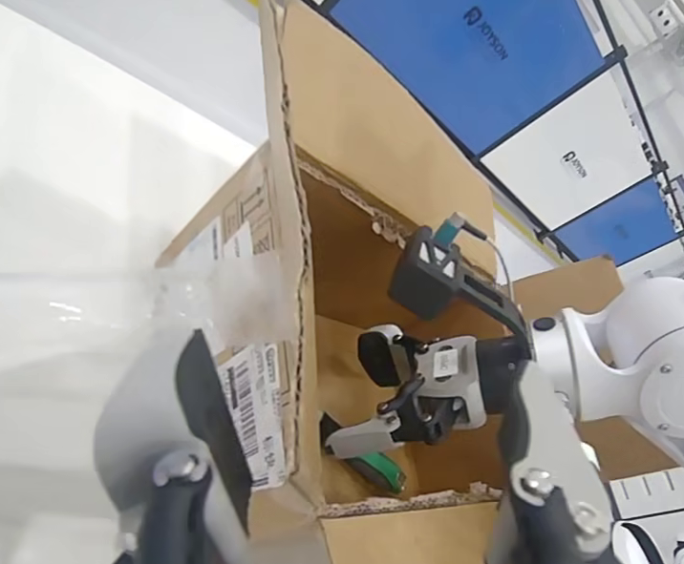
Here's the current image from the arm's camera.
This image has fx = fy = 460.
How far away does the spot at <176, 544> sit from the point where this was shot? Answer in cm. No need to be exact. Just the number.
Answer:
7
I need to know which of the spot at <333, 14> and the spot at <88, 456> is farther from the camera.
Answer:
spot at <333, 14>
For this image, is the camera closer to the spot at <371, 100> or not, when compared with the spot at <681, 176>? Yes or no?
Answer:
Yes.
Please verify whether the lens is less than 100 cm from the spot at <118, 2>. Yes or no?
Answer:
No.
